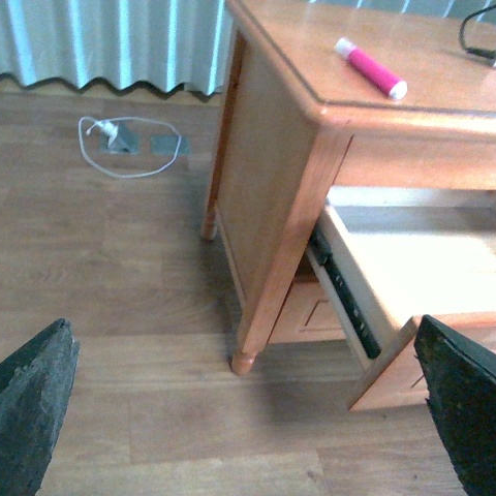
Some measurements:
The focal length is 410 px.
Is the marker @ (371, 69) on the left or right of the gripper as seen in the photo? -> With respect to the fingers, the marker @ (371, 69) is located on the right.
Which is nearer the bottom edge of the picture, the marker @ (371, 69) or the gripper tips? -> The gripper tips are closer to the bottom edge than the marker @ (371, 69).
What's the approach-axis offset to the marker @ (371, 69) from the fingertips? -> Along the gripper's pointing direction, the marker @ (371, 69) lies ahead of the fingertips by 37.0 centimetres.
